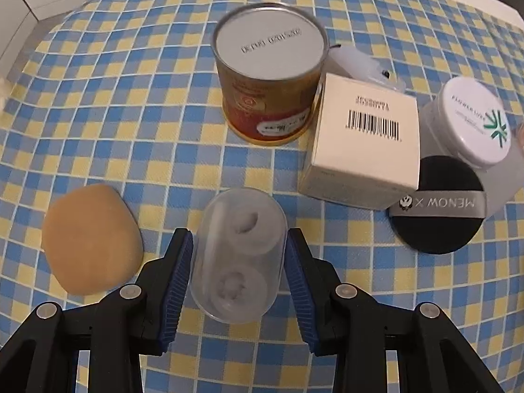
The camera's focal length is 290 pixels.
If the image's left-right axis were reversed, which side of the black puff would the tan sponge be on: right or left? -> right
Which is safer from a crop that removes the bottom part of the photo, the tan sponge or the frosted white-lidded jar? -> the frosted white-lidded jar
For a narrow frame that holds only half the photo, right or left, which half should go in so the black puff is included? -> right
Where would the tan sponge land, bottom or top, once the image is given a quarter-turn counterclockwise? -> bottom
